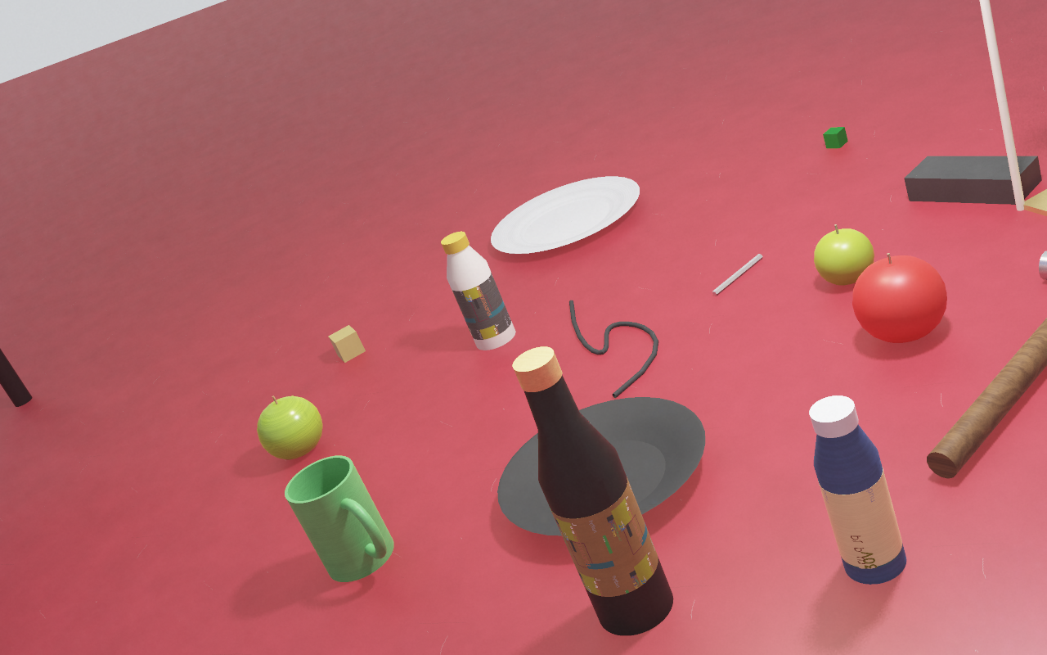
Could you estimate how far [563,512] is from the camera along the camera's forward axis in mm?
798

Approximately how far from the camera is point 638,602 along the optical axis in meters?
0.829

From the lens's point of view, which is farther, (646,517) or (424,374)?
(424,374)

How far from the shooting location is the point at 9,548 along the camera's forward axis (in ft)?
4.370

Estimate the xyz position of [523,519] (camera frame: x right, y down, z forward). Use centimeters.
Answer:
(0.0, 16.7, 98.4)

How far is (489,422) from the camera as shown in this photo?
46.80 inches

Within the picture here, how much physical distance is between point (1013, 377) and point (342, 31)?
3142mm

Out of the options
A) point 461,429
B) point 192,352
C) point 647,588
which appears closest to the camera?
point 647,588

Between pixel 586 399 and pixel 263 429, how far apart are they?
1.181 feet

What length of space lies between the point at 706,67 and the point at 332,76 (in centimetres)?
143.4

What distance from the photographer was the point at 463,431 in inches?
46.87

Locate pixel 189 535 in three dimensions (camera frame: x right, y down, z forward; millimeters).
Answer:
(-357, 222, 1209)

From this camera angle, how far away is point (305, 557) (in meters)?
1.092

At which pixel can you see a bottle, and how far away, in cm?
(477, 294), 129.9 cm

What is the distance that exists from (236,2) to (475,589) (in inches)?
204.82

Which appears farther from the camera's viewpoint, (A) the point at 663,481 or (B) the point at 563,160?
(B) the point at 563,160

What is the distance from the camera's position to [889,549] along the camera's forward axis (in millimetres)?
789

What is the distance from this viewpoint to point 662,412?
1.054 metres
